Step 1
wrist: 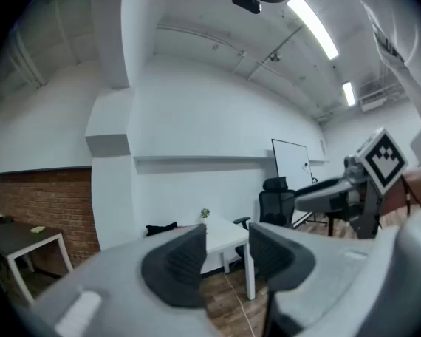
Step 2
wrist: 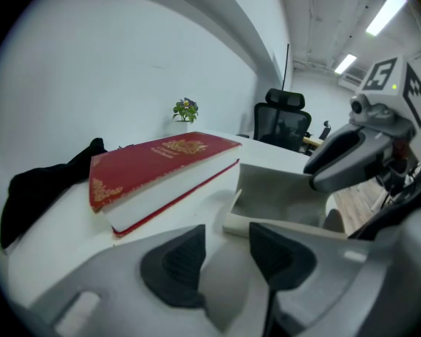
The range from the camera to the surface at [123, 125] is 0.316 metres.
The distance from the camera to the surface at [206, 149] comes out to 0.203 metres.
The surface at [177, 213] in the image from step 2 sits 0.133 metres from the camera.
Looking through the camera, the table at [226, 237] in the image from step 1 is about 0.715 metres away.
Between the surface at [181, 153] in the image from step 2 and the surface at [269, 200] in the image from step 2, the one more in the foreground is the surface at [269, 200] in the image from step 2.
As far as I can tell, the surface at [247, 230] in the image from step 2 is 0.100 metres from the camera.
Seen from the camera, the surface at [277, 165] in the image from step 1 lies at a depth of 1.288 metres.
